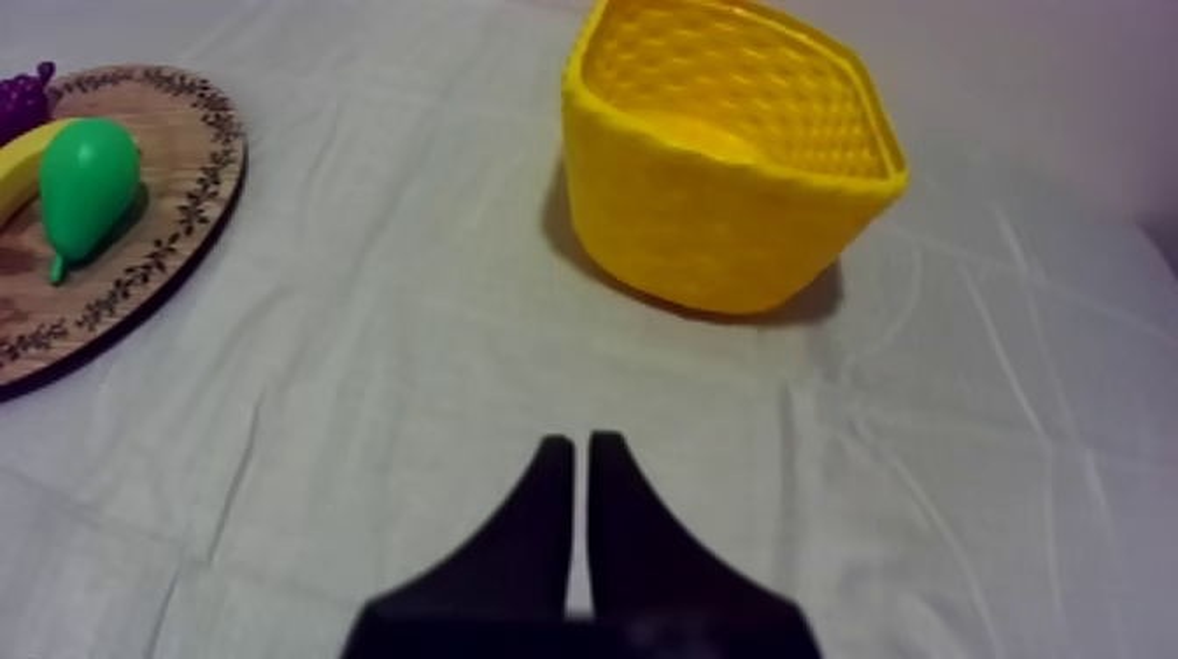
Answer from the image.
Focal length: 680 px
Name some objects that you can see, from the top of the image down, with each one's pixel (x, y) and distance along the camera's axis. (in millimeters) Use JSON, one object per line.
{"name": "round wooden tray", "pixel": [190, 137], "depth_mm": 364}
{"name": "yellow plastic basket", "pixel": [721, 155], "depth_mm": 282}
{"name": "green toy pear", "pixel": [90, 170], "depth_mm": 277}

